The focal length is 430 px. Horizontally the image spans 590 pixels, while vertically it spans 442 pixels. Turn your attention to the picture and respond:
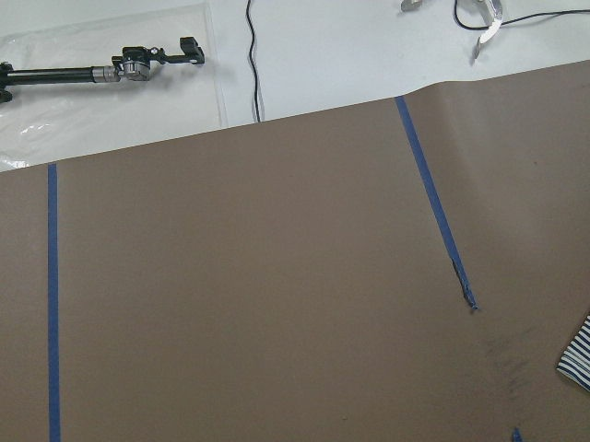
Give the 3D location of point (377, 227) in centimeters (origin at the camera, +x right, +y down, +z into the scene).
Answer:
(8.5, 0.5, 44.6)

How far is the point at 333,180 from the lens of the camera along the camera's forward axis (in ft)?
1.528

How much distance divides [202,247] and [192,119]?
9.92 inches

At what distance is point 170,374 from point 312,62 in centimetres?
47.8

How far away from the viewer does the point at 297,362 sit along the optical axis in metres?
0.403

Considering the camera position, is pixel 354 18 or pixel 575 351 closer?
pixel 575 351

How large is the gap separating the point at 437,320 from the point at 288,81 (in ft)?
1.332

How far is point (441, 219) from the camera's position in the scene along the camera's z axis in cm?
44.7

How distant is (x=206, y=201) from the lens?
0.462m

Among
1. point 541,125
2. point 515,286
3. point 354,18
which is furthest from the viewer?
point 354,18

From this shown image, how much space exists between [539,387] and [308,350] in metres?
0.213

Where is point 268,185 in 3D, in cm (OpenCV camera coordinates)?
(-2.9, -4.1, 46.6)

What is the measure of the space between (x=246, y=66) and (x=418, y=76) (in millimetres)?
257

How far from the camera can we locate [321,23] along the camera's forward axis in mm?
671

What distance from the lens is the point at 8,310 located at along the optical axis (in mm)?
428

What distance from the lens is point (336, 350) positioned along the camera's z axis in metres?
0.406

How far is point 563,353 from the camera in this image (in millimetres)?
398

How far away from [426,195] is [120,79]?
461 millimetres

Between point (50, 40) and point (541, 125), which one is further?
point (50, 40)

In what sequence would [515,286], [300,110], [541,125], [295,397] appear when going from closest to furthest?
[295,397], [515,286], [541,125], [300,110]

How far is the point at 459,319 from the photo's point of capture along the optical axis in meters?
0.412

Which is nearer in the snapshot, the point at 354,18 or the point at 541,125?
the point at 541,125

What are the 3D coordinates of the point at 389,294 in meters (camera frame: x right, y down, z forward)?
(0.093, 0.070, 0.422)
